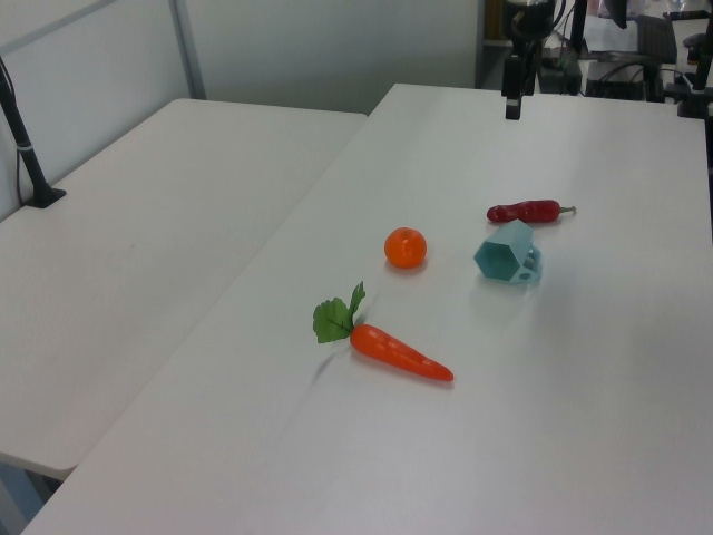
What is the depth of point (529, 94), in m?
1.09
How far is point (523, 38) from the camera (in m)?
0.96
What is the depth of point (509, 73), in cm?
96.6
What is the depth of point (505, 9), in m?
0.96
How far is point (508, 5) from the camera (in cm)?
96.1
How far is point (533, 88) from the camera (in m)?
1.08
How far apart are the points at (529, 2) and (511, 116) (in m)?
0.16
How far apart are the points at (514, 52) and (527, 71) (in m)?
0.04
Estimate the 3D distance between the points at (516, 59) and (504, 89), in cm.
4.6
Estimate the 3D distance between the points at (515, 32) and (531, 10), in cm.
3.8
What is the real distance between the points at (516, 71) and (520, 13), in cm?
7.8
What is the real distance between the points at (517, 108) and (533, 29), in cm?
11.4
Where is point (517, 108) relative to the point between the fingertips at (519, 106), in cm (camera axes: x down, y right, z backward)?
1.5, -1.5, 4.9
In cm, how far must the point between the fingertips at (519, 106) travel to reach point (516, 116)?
5.5
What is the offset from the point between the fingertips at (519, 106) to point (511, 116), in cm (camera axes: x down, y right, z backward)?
2.5, -2.2, 4.4
